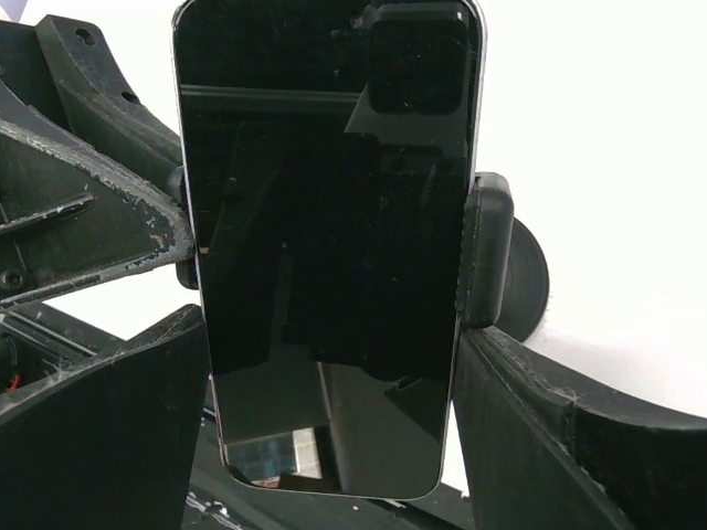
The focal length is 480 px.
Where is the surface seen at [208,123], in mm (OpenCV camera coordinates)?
(-34, -33, 110)

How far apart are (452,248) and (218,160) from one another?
0.198 feet

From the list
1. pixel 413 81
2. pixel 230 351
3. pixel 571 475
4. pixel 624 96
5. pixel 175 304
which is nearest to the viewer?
pixel 571 475

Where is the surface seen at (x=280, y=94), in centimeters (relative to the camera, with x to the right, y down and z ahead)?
(-1.7, -3.9, 10.7)

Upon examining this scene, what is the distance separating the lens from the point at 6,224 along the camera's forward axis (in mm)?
142

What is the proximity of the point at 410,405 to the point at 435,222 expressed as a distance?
0.173 feet

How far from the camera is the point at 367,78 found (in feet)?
0.345

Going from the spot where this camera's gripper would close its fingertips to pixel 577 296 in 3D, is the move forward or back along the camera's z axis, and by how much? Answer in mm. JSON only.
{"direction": "forward", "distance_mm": 162}

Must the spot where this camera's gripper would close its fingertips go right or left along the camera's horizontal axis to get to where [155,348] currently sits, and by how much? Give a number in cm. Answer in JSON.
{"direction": "left", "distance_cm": 3.7}

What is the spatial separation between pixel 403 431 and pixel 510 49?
32.6 cm

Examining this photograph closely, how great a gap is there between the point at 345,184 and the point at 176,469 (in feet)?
0.254

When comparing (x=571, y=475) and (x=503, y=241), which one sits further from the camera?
(x=503, y=241)

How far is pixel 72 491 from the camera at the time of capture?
0.216 ft

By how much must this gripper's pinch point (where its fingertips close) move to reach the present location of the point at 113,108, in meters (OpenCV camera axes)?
(-0.079, -0.074, 0.018)

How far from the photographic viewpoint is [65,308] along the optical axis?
47.9 cm

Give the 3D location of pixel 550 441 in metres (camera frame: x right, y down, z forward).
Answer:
(0.033, 0.029, 0.079)

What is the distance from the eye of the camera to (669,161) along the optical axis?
30.8cm

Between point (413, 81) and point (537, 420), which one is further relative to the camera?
point (413, 81)

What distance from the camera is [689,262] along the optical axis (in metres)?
0.293

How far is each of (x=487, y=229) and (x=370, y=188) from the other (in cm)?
2.9

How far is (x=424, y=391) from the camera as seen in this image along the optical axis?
13.1cm

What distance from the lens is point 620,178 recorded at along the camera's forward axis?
1.038 feet

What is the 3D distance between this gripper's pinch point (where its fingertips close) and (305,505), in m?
0.255

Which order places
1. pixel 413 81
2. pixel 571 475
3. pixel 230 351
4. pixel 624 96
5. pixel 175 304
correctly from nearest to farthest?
1. pixel 571 475
2. pixel 413 81
3. pixel 230 351
4. pixel 624 96
5. pixel 175 304

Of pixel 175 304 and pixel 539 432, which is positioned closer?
pixel 539 432

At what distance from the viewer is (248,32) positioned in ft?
0.338

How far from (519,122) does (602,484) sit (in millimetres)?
325
